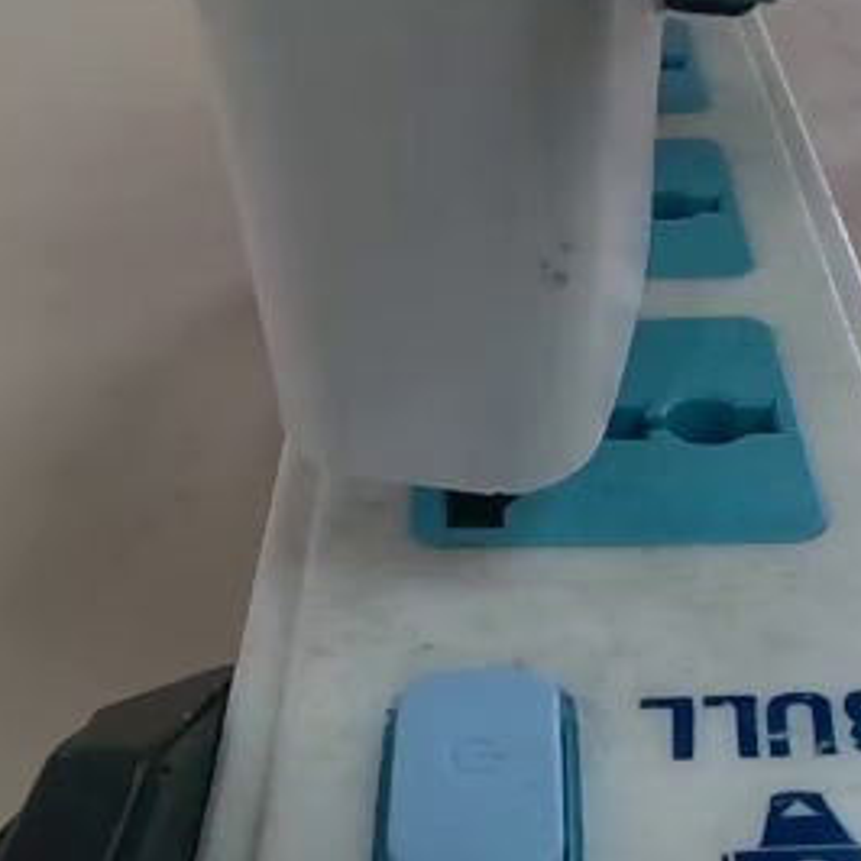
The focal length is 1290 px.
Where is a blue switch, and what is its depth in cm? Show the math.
Location: (477, 804)
Edge pixels: (380, 802), (577, 802)
Span in the image = 577 - 380 = 197 px
Real span ≈ 1.2 cm
Distance from the camera = focal length * real span / span in the image = 1290 * 1.2 / 197 = 7.9 cm
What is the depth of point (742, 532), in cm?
10.2
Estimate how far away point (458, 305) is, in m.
0.08
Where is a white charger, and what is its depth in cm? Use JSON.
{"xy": [415, 153], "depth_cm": 7.2}
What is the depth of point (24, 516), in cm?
15.7
